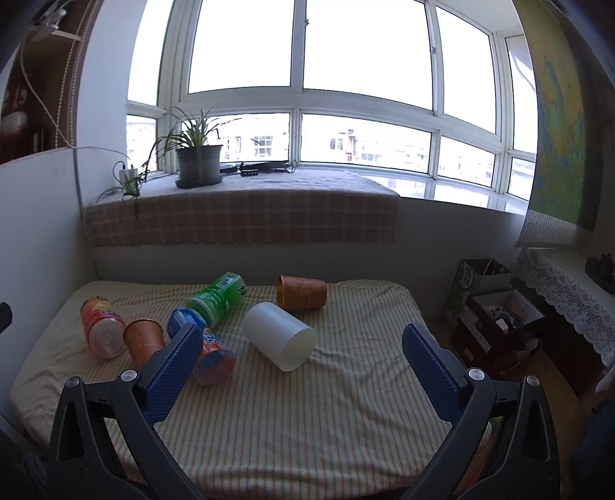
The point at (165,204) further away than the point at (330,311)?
yes
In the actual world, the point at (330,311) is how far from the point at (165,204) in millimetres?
466mm
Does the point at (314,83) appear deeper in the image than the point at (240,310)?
yes
